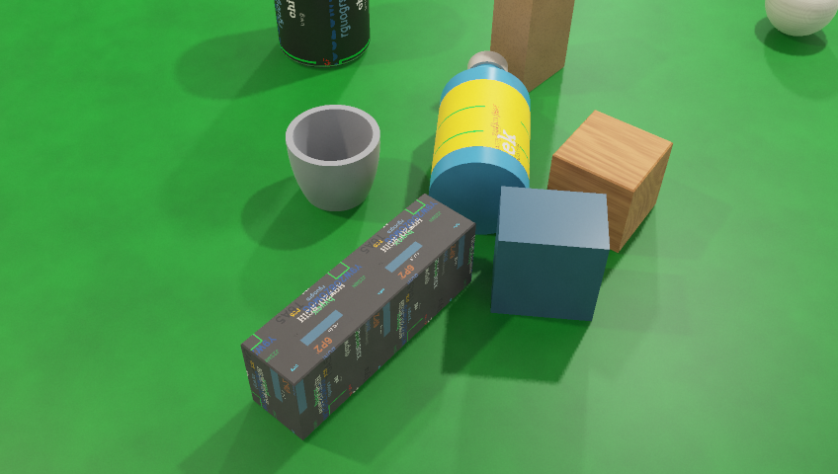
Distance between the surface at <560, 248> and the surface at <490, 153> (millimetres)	85
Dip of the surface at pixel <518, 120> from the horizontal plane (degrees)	45
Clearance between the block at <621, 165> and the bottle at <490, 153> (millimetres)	12
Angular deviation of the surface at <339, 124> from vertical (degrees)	4
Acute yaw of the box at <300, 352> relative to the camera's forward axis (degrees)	39
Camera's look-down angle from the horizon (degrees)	47
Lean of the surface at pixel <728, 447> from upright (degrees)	90
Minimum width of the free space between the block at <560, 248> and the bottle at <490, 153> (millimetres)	20
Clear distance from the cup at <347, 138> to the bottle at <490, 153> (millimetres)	35
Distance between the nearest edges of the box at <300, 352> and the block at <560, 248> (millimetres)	13
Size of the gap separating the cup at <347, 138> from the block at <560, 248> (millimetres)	92
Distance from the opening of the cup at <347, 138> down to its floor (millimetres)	46
